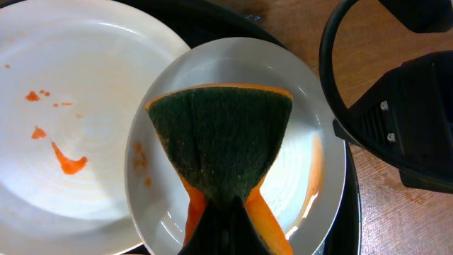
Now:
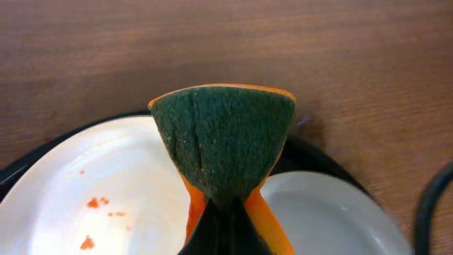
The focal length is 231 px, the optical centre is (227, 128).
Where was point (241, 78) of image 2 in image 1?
out of view
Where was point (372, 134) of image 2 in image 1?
[313, 16]
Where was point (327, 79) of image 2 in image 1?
out of view
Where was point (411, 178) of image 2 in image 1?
[343, 55]
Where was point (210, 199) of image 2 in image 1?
on the gripper
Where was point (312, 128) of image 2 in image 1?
[256, 11]
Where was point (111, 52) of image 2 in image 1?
out of view
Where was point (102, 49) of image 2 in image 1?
out of view
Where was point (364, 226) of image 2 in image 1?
[298, 92]
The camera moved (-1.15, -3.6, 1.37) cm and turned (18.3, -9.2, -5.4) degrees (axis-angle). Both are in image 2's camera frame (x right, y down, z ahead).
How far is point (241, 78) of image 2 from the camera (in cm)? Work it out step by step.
Same point in image 1: out of view, so can't triangulate
Depth ≈ 25.5 cm
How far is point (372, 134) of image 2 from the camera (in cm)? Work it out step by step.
Same point in image 1: (313, 16)
Lens distortion: small
Without the rotation = (313, 16) rotated by (-18.3, 9.2, 5.4) degrees = (355, 102)
Disparity in y = 102 − 134 = -32 px
Pixels from centre = 102 − 128 = -26 px
Depth = (focal length × move down − pixels from centre × move ahead) ÷ disparity = (231 × (-3.6) − (-26) × 1.37) ÷ (-32) = (-831.6 − (-35.62)) ÷ (-32) = -795.98 ÷ (-32) = 24.9 cm
